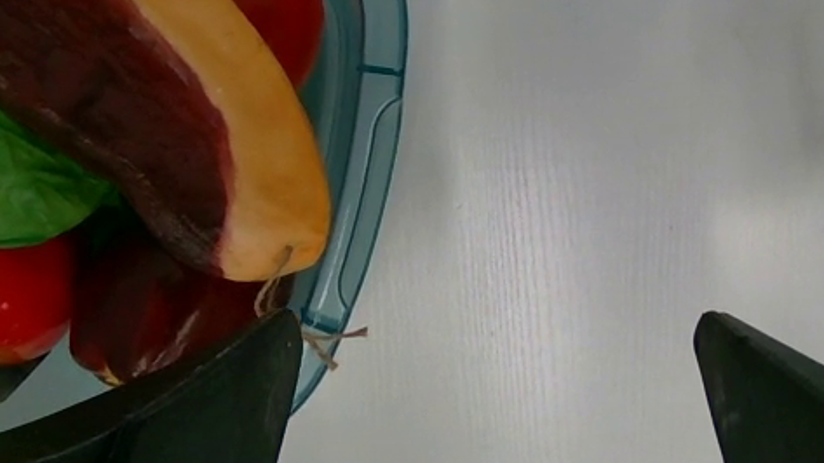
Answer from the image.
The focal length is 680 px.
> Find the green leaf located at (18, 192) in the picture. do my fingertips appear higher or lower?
Lower
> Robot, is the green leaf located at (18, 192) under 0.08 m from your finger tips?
No
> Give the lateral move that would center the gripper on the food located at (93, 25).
Left: 0.136 m
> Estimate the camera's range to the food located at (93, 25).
About 0.220 m
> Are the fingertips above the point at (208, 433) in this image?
Yes
